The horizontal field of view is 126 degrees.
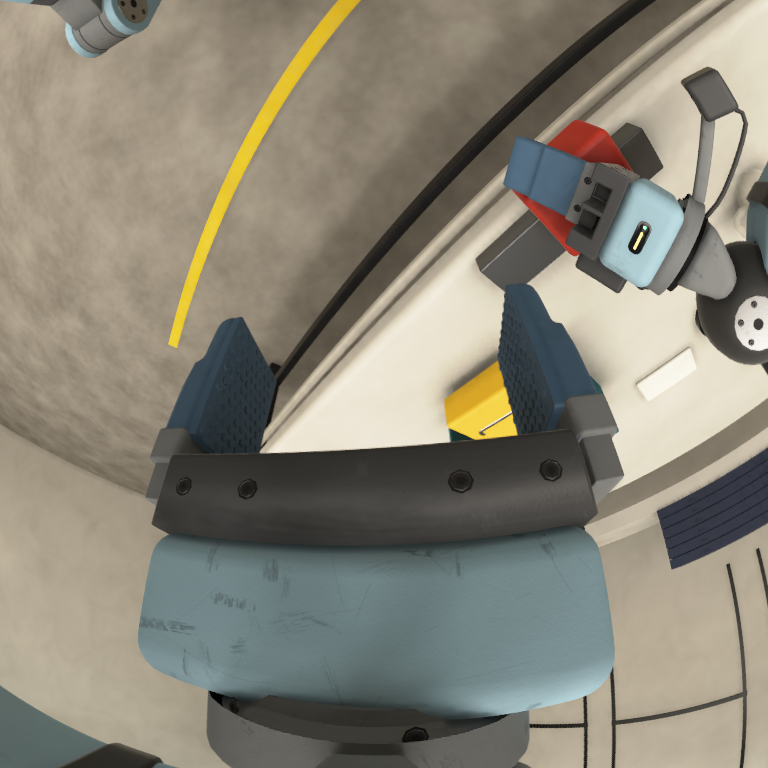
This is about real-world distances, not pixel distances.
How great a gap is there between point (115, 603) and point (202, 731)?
68.32 inches

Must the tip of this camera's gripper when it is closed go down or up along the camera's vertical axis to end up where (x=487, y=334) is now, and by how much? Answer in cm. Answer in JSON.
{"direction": "up", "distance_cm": 4.3}

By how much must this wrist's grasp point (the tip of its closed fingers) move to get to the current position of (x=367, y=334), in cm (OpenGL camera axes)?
(-1.9, 4.8, -33.2)

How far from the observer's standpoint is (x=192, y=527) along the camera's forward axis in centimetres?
6.2

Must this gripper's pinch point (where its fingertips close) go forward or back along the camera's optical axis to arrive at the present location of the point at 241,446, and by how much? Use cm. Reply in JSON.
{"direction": "back", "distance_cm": 1.8}

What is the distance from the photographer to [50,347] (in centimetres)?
144.1

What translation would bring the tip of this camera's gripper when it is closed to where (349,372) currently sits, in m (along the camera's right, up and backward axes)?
(-0.044, -0.002, -0.347)

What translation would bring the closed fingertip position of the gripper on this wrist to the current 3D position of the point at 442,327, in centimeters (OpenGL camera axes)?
(7.3, 5.0, -27.8)

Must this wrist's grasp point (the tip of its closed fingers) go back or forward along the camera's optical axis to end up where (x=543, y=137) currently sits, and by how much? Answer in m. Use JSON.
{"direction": "forward", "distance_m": 0.134}

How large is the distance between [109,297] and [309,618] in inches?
70.21

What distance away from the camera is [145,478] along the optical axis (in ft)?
9.362

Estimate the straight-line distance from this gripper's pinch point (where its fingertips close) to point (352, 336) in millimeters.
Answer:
356

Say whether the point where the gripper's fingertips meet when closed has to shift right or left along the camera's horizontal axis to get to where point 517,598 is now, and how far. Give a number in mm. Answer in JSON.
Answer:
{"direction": "right", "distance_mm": 24}

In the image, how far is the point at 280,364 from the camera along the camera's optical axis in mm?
1596

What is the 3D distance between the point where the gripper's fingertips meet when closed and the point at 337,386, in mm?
374

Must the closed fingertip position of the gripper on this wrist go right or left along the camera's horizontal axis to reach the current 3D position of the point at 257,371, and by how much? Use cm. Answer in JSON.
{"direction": "left", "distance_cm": 4.7}

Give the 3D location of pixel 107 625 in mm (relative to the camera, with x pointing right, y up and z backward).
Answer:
(-2906, -2538, -2186)

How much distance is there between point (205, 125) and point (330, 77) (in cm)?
40.9

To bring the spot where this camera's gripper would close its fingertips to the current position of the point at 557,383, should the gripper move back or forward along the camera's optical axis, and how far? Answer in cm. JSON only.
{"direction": "back", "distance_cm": 4.9}

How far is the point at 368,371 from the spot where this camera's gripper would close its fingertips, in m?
0.340
